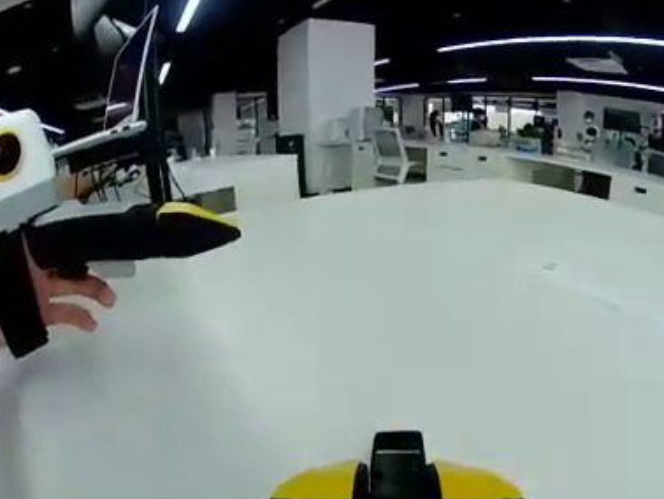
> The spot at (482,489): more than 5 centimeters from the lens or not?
yes
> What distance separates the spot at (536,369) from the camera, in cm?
The spot at (536,369) sits about 16.7 centimeters away.
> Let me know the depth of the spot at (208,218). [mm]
That's 199 millimeters.
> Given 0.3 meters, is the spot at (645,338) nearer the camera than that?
yes
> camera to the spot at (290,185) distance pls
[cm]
Roughly 215.0 centimeters.
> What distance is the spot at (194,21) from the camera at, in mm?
Somewhere near 4036 millimeters.
